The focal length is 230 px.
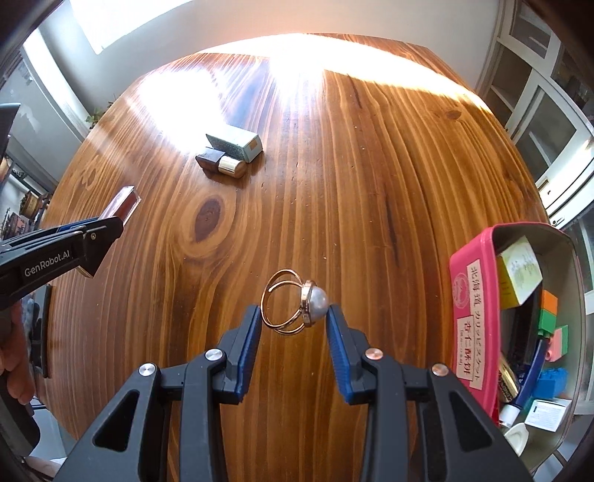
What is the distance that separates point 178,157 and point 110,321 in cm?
21.3

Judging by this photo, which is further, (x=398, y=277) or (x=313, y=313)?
(x=398, y=277)

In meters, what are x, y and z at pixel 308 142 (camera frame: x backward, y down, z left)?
(-0.228, -0.122, -0.017)

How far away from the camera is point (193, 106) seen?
0.29 meters

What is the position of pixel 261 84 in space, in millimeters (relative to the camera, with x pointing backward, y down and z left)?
(-295, -277, 52)

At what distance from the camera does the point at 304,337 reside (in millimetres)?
160

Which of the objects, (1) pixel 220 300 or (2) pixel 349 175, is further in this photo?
(2) pixel 349 175

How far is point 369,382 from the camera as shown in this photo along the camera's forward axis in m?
0.07

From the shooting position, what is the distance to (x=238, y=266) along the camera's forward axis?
185mm

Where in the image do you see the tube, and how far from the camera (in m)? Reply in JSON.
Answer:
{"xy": [121, 204], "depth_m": 0.155}

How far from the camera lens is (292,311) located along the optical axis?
0.17m

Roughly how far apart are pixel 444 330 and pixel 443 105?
339mm

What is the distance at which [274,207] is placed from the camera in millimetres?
201

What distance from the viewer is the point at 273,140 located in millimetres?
235

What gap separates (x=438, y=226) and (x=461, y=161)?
0.12m

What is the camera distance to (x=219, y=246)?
19.4 centimetres

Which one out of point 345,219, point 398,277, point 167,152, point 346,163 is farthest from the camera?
point 167,152

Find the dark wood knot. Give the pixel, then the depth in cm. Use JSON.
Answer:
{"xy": [208, 219], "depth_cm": 20.5}

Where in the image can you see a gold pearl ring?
[295,302]
